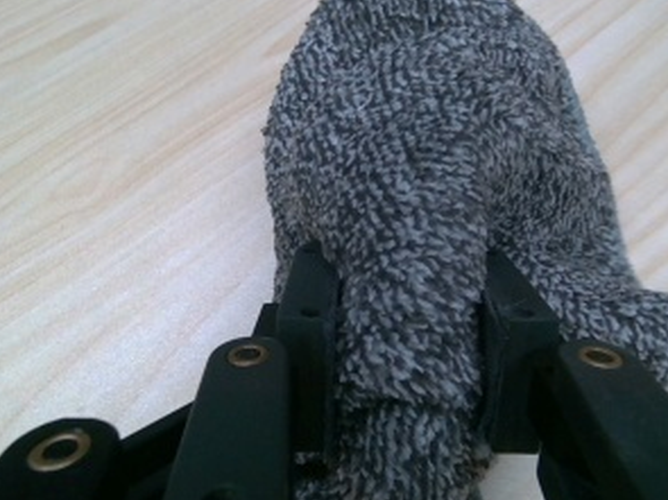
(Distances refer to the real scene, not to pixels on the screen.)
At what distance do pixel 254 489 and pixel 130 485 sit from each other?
0.03 meters

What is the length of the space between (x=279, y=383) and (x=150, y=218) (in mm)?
104

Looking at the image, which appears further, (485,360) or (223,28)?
(223,28)

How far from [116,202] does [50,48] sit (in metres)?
0.08

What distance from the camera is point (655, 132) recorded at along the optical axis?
0.14 metres

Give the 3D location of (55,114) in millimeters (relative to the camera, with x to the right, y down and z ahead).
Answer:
(-96, -47, 172)

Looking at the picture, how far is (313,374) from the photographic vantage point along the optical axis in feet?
0.23

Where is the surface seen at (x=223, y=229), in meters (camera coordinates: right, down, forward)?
(-0.033, -0.006, 0.147)

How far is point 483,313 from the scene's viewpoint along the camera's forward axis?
76 millimetres

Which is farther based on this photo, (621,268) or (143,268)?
(143,268)

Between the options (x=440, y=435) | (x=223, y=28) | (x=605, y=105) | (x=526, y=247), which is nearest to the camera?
(x=440, y=435)

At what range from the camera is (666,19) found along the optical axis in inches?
6.32

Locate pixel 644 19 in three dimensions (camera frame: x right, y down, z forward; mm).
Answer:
(105, -78, 162)

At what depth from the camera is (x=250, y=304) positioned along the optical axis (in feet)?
0.45

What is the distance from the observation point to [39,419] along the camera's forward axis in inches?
5.12

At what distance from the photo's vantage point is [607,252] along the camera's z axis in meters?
0.11

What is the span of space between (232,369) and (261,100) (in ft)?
0.39

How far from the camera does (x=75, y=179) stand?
6.29 inches

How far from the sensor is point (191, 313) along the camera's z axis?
137mm

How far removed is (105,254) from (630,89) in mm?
170

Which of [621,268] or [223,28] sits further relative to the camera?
[223,28]

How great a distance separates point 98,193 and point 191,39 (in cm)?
6.7

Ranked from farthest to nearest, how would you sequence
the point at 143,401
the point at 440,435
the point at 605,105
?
the point at 605,105 > the point at 143,401 > the point at 440,435
